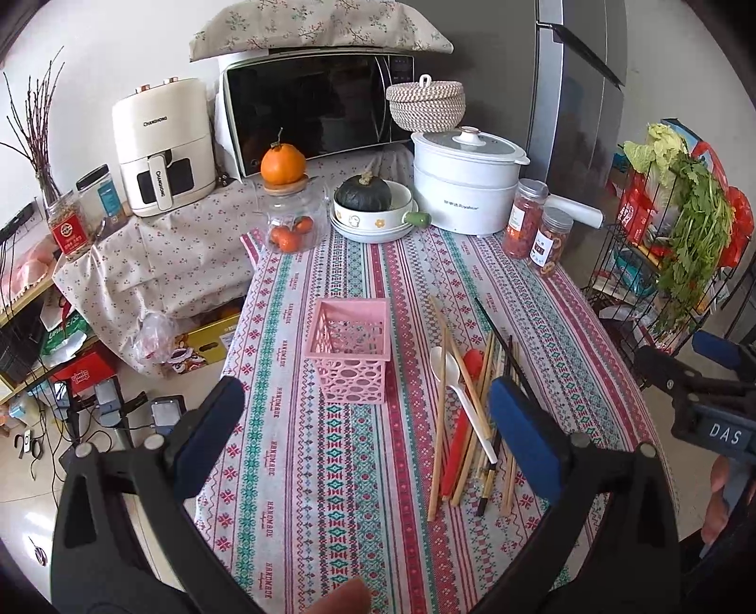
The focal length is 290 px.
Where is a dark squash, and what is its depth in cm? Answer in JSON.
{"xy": [363, 192], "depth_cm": 49.1}
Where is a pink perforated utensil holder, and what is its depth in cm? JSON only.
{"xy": [360, 365], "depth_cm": 26.0}
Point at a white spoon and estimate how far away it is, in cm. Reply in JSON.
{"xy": [437, 361], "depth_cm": 34.5}
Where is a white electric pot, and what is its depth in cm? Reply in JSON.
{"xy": [466, 169], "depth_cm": 44.4}
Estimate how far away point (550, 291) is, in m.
0.436
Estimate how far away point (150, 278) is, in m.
0.524
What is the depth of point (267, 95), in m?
0.446
